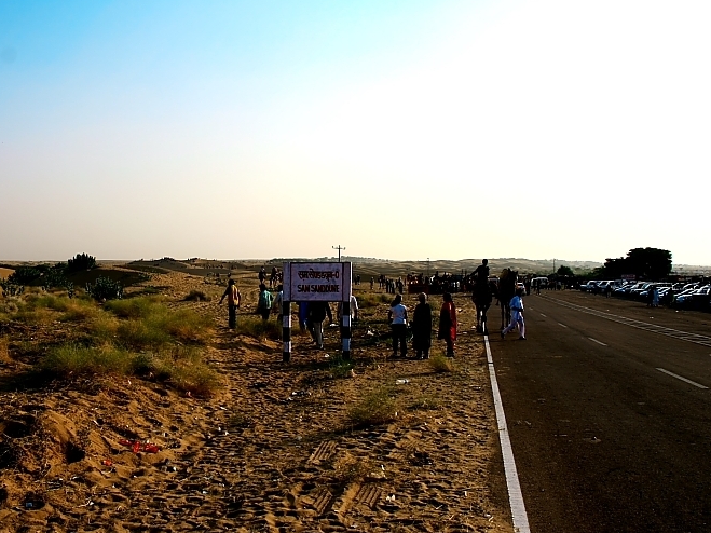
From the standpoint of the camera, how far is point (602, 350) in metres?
18.4

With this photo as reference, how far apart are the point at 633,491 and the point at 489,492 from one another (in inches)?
51.8

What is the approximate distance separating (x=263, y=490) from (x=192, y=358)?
7.66m

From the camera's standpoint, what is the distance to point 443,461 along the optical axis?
754cm

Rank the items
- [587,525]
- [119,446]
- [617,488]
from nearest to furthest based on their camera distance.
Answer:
[587,525] → [617,488] → [119,446]

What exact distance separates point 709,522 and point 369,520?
2734 millimetres

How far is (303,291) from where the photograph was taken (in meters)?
15.6

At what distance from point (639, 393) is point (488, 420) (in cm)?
350

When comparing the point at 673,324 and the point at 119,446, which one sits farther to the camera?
the point at 673,324

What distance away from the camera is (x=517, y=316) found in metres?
22.1

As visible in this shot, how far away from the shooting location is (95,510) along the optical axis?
6051mm

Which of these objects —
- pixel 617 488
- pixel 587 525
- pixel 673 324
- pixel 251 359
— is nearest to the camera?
pixel 587 525

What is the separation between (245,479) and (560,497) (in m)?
3.11

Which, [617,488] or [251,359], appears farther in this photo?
[251,359]

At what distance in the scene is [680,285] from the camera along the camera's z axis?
6608 cm

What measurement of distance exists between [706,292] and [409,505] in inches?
1902

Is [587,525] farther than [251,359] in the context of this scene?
No

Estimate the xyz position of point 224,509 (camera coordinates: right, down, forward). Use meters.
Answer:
(-1.18, 2.21, 6.05)

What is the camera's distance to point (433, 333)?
2305cm

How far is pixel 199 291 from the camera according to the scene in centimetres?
4284

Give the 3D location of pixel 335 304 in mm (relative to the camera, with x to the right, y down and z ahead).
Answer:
(-876, 1622, 28485)

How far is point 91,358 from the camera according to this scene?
1076 centimetres

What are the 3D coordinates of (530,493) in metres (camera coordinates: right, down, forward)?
(1.61, 2.10, 6.34)
